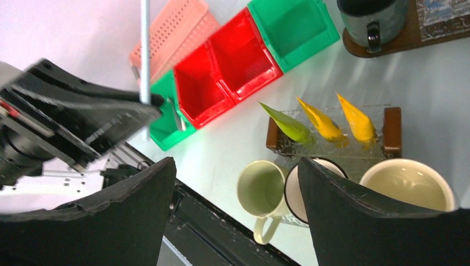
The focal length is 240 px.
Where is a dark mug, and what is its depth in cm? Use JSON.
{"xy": [374, 18], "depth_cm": 32.2}
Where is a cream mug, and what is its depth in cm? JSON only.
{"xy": [261, 180], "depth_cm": 41.8}
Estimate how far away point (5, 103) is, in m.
0.195
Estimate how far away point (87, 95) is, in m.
0.235
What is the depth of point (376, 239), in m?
0.066
